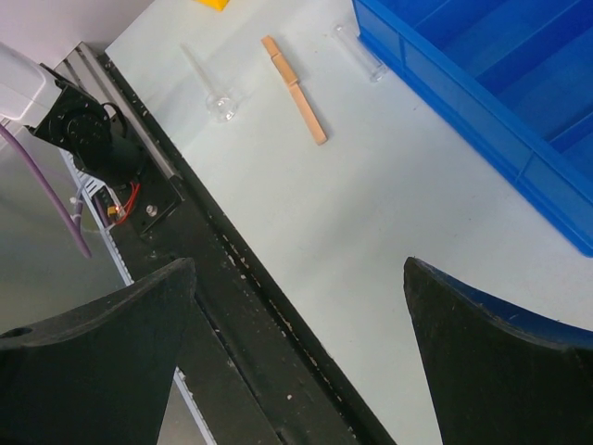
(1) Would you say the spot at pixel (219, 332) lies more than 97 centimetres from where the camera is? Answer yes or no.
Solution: no
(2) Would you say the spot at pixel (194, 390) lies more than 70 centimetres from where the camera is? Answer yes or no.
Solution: no
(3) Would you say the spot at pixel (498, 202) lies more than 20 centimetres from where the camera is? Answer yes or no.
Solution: yes
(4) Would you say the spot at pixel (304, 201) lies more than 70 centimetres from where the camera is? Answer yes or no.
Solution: no
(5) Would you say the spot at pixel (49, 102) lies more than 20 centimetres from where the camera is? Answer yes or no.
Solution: yes
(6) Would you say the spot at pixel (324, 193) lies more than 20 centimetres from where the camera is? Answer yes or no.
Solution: yes
